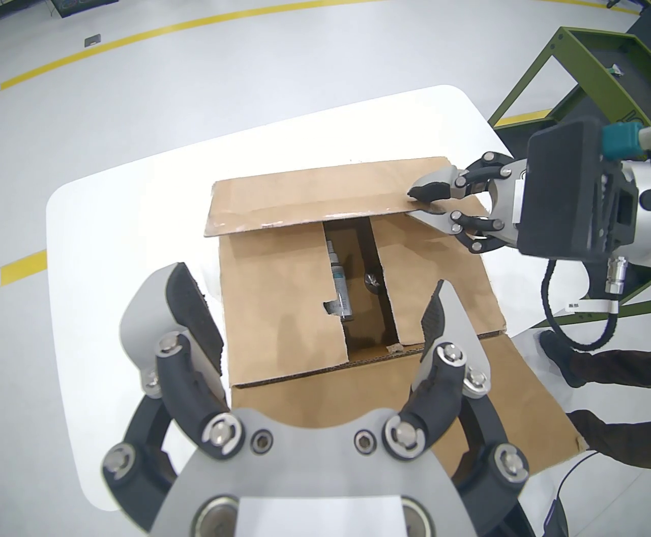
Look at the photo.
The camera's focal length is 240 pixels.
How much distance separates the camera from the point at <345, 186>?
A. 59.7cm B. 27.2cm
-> B
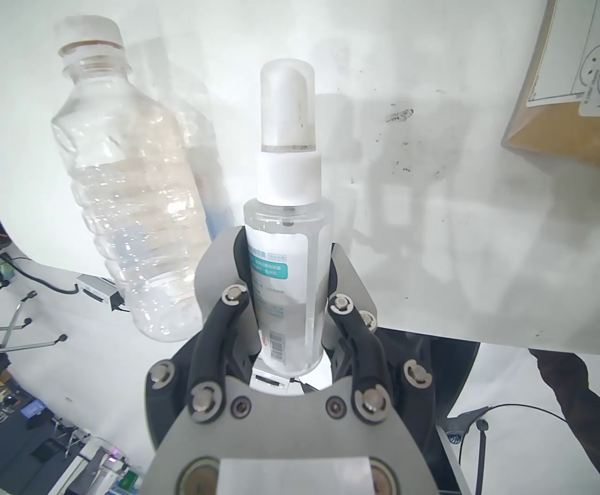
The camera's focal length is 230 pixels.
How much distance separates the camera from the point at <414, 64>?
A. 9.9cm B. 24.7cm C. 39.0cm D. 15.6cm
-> A
